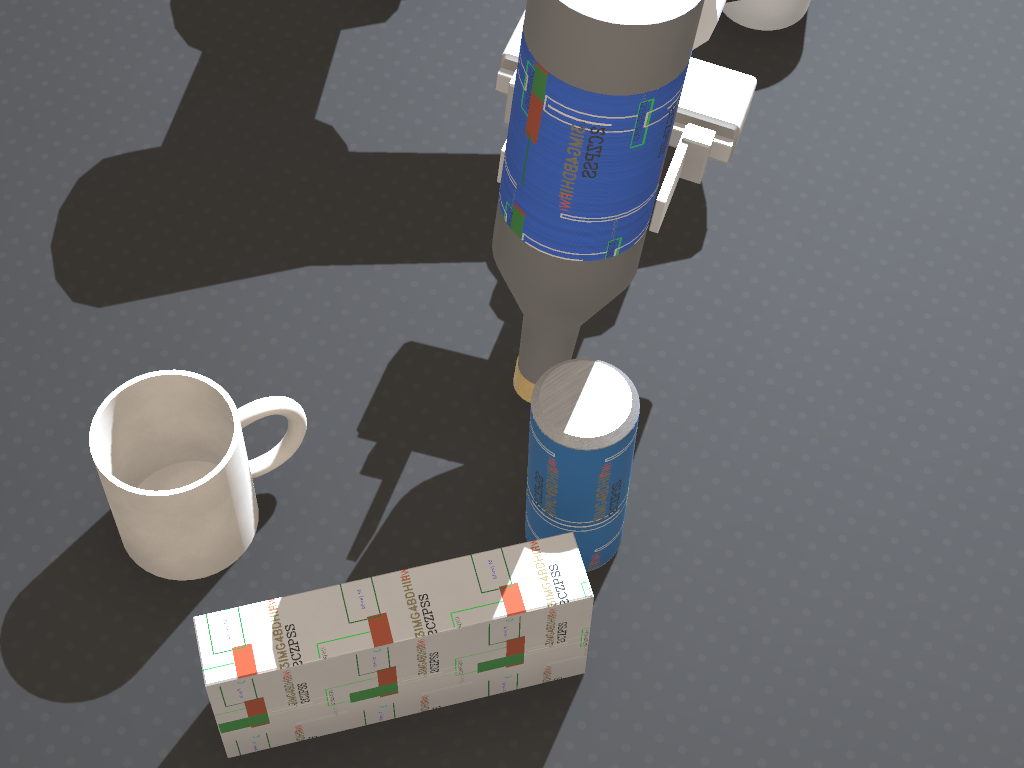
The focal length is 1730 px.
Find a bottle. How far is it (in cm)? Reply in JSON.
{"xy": [584, 160], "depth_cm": 78.0}
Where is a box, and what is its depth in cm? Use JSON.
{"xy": [396, 643], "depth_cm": 81.4}
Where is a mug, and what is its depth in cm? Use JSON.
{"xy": [177, 451], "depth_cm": 95.4}
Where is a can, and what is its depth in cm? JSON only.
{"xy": [581, 456], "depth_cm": 83.0}
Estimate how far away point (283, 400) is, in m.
0.905
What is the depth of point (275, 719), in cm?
84.8
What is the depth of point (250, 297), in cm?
103.4
